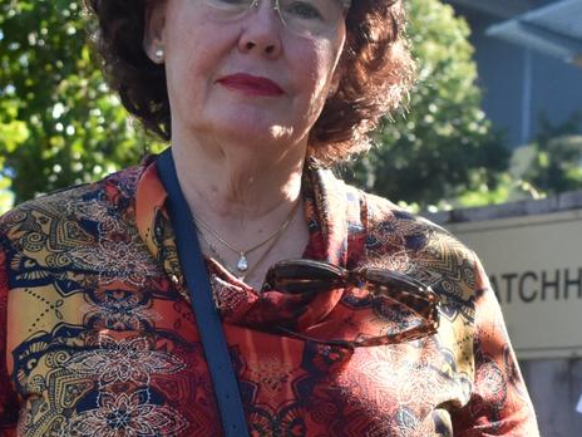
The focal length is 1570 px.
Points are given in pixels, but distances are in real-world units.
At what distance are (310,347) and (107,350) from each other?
27cm

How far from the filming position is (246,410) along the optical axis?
205 cm

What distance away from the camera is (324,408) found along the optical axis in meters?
2.07

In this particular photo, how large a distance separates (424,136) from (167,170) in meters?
23.7

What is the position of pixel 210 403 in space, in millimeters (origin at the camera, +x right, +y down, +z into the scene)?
(-104, 239, 2036)

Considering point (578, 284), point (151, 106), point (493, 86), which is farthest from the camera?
point (493, 86)

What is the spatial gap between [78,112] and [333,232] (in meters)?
5.20

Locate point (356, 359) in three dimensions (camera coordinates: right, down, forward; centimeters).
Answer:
(9, 19, 213)

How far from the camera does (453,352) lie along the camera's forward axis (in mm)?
2239

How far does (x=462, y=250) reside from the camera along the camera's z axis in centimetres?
239

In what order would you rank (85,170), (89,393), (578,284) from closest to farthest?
(89,393), (578,284), (85,170)

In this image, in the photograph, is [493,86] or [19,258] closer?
[19,258]

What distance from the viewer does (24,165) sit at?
292 inches

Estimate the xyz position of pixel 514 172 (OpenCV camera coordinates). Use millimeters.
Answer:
(5090, -1044, 35623)

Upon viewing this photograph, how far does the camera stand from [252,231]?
231 cm

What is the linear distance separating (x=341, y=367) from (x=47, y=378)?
1.27 ft

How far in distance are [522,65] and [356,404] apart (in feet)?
147

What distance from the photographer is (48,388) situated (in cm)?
205

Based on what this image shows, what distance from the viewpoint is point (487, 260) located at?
592cm

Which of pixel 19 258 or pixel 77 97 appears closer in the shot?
pixel 19 258

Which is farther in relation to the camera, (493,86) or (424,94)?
(493,86)

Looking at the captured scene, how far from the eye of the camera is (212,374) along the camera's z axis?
205 centimetres

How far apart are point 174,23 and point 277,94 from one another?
0.21 m
